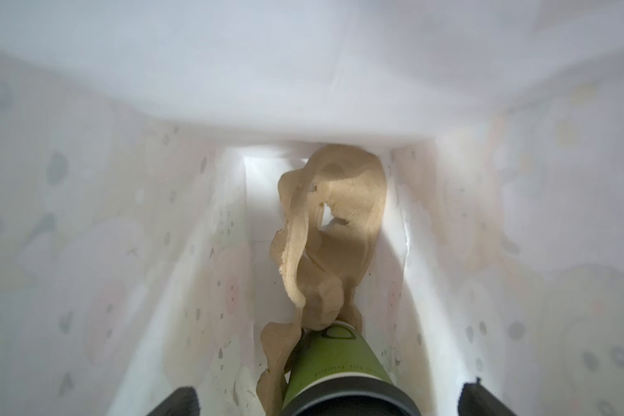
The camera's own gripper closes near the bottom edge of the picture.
how far forward must the claw go to be level with the brown moulded-pulp cup carrier seen at (334, 231)
[cm] Digits only. 16.5
State the lateral offset of the brown moulded-pulp cup carrier seen at (334, 231) with respect to the gripper tips. [cm] right by 0.5
